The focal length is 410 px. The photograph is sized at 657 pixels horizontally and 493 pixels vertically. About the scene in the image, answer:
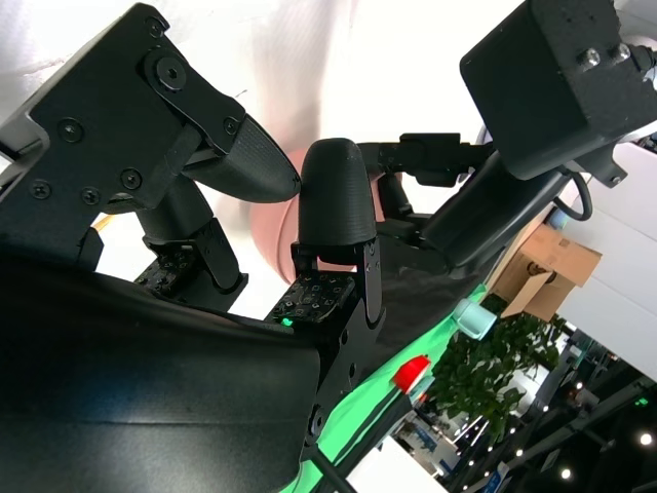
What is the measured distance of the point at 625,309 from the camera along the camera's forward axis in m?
1.881

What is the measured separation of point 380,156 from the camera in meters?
0.295

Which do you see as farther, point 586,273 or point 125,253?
point 586,273

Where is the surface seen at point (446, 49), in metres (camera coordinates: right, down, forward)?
(0.130, -0.227, 0.456)

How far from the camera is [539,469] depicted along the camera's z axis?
4723 mm

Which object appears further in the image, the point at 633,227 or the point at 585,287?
the point at 585,287

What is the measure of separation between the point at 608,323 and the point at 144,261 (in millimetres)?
2282

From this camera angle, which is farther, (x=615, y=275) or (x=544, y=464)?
(x=544, y=464)

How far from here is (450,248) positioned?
260 millimetres

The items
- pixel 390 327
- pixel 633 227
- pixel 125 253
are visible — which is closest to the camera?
pixel 125 253

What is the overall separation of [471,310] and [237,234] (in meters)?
0.792

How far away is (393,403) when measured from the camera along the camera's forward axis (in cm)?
114.9

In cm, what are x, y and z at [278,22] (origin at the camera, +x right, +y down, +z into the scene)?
(-3.4, -14.9, 26.2)

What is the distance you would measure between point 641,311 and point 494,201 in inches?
82.80

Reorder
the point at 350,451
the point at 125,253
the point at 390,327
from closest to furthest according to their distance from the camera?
the point at 125,253 < the point at 390,327 < the point at 350,451

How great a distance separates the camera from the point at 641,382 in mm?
3950

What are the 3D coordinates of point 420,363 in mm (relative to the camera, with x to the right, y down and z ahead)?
(209, 266, 948)

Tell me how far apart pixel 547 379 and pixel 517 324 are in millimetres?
2116

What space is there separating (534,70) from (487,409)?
346.9cm

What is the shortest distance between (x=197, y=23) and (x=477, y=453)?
5710 millimetres

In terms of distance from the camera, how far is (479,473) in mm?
4911

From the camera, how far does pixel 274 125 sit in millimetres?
317

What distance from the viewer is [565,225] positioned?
1.825m
